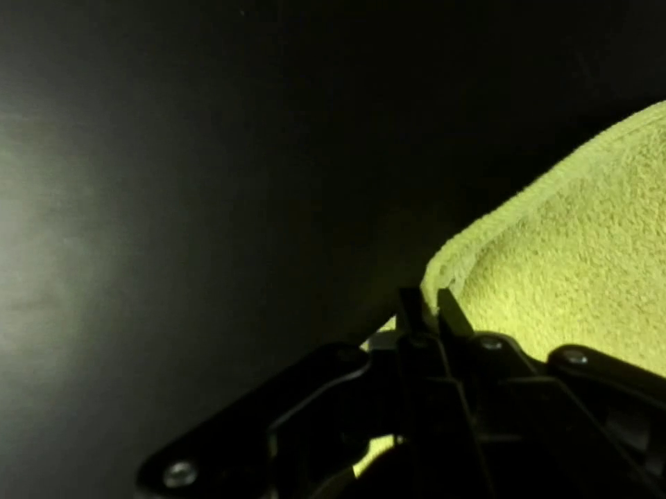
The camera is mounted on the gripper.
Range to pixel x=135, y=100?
19.5 cm
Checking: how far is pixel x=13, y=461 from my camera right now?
23.9 cm
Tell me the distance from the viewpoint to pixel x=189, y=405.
23.7 cm
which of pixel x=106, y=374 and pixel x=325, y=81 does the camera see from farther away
Pixel x=106, y=374
